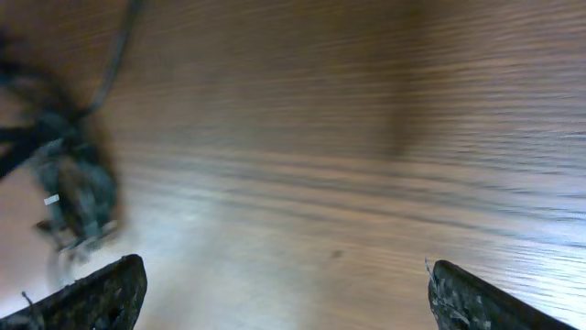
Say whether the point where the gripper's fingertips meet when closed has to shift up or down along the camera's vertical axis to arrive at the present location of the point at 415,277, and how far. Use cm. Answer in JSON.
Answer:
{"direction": "down", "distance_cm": 2.1}

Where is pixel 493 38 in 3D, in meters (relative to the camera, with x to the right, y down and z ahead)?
(0.069, -0.042, 0.100)

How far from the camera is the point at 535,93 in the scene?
0.100 metres

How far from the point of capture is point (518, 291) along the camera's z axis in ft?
0.411

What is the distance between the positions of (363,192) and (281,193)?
46 mm

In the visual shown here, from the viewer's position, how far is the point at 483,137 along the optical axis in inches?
4.38

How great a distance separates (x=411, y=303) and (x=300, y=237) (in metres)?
0.066

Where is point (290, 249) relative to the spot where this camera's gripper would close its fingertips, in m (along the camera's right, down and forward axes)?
(0.000, 0.016, 0.081)

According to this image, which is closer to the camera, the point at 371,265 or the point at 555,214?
the point at 555,214

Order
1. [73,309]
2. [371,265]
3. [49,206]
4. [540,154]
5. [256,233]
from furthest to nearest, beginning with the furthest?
[49,206]
[256,233]
[371,265]
[540,154]
[73,309]

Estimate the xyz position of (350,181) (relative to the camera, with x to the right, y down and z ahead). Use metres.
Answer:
(0.029, 0.009, 0.143)

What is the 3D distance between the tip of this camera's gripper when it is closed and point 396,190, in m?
0.066

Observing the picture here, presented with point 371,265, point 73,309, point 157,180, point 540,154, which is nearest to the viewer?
point 73,309

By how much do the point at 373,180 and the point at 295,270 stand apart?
0.080m

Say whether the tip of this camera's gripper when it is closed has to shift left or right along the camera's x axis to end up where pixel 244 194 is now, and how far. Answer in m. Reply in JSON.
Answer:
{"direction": "left", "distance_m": 0.027}

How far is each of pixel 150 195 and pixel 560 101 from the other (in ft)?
0.761

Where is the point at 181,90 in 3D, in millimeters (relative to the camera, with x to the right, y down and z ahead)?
(-62, -42, 169)

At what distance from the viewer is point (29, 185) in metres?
0.310

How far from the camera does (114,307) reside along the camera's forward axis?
79mm

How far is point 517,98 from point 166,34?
6.48 inches

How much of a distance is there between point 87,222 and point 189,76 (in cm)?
20.6

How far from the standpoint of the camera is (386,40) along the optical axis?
0.114 metres

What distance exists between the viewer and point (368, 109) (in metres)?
0.127

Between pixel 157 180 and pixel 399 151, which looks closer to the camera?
pixel 399 151

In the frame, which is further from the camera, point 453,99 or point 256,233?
point 256,233

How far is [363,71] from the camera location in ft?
0.401

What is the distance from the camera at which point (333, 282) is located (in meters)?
0.170
